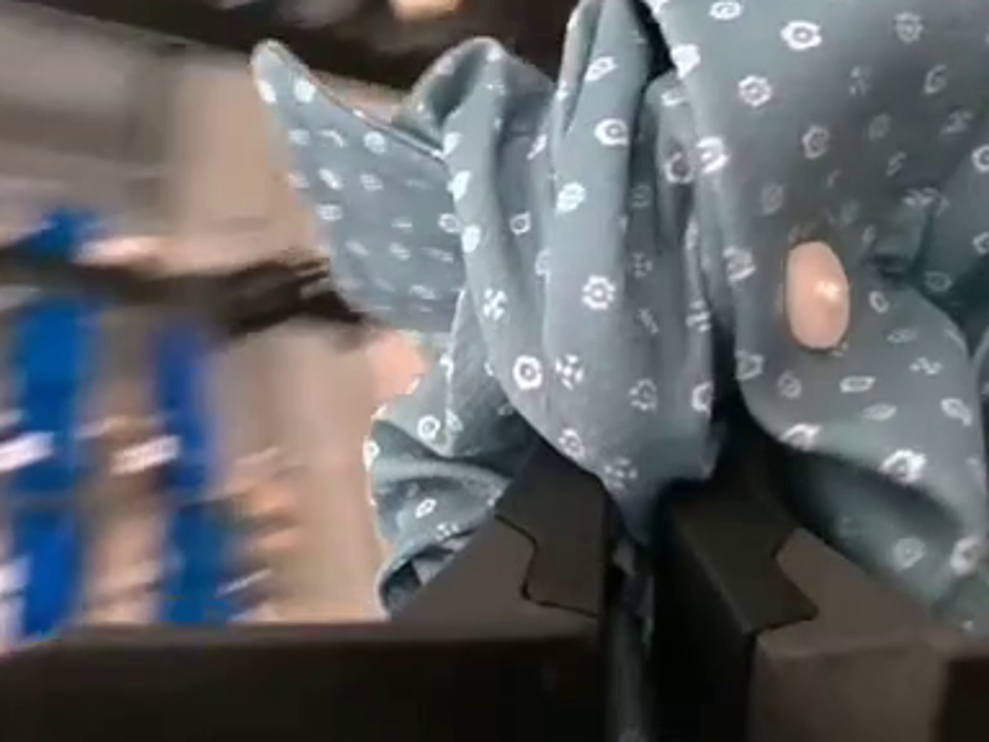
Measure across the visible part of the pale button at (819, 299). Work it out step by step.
Physical span ~ 1.1 cm
Edges: (819, 243), (819, 349)
Apparent span = 349 - 243 = 106 px
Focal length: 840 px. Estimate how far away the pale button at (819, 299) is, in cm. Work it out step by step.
Depth = focal length * physical span / apparent span = 840 * 1.1 / 106 = 8.7 cm
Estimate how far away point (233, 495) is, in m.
3.587
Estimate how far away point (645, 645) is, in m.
0.087
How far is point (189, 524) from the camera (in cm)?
341.4
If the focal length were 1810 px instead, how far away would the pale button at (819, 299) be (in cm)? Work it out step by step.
Depth = focal length * physical span / apparent span = 1810 * 1.1 / 106 = 18.8 cm
